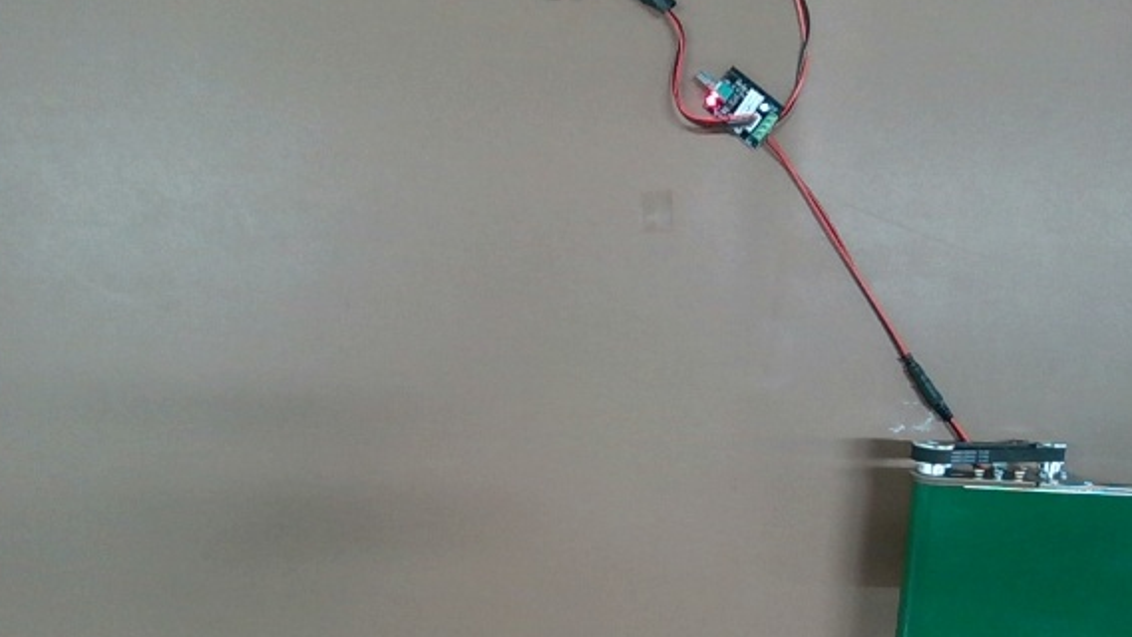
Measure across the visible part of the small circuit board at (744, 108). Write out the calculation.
Actual span ≈ 6.4 cm
Edges: (701, 74), (771, 130)
Span in the image = √((771 - 701)² + (130 - 74)²) = 90 px
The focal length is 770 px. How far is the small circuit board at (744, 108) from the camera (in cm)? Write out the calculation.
Distance = focal length · actual span / span in the image = 770 · 6.4 / 90 = 54.8 cm
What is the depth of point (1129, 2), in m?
0.555
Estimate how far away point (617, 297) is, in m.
0.570
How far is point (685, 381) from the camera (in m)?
0.580
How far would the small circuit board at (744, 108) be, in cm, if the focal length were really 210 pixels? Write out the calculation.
Distance = focal length · actual span / span in the image = 210 · 6.4 / 90 = 14.9 cm
